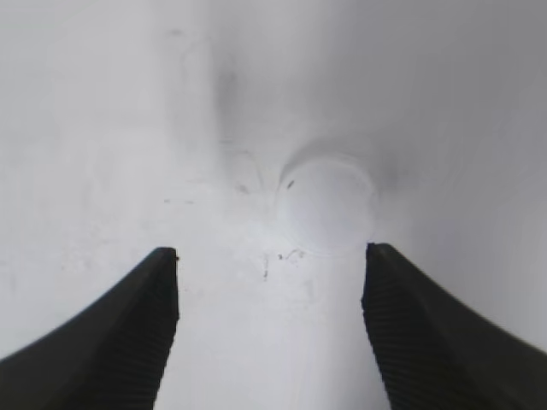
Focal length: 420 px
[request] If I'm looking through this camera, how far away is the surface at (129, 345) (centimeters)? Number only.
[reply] 8.5
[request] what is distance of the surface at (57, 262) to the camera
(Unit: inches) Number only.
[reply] 7.6
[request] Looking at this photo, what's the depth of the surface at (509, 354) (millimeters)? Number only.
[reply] 69
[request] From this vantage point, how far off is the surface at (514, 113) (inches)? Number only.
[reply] 5.4
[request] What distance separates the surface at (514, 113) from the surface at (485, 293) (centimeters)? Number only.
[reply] 6.9
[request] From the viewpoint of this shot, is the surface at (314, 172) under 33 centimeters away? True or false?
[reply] True.
